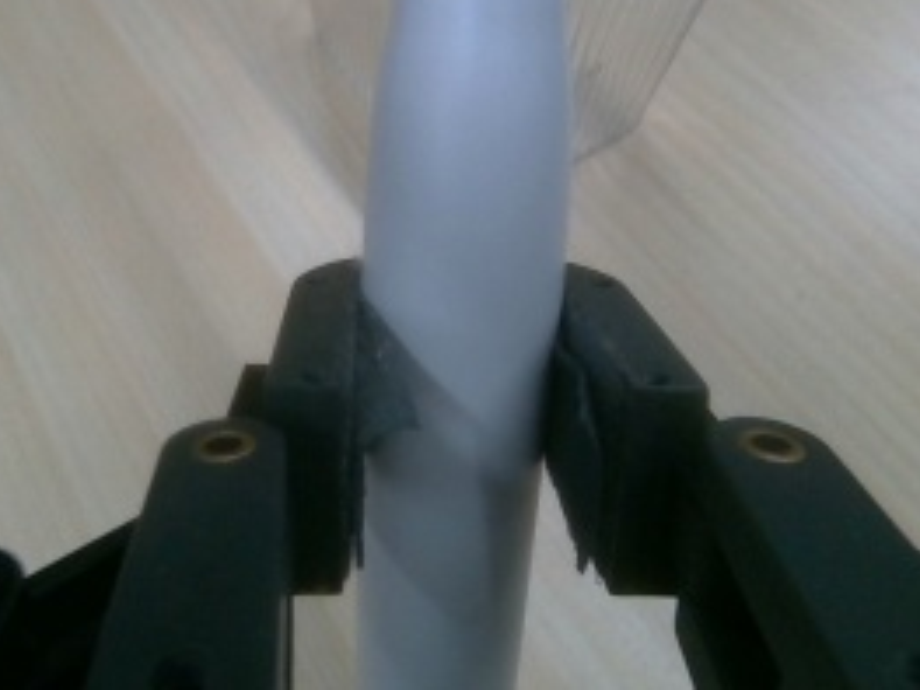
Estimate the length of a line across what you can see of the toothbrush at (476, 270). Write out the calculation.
Real span ~ 2.3 cm
Edges: (365, 263), (561, 276)
Span in pixels = sqrt((561 - 365)**2 + (276 - 263)**2) = 196 px
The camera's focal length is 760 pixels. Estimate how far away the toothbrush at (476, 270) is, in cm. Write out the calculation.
Distance from the camera = focal length * real span / span in pixels = 760 * 2.3 / 196 = 8.9 cm
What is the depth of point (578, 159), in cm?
25.4
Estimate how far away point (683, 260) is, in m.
0.24
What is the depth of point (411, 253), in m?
0.09
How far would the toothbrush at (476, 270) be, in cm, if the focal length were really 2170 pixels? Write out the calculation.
Distance from the camera = focal length * real span / span in pixels = 2170 * 2.3 / 196 = 25.5 cm
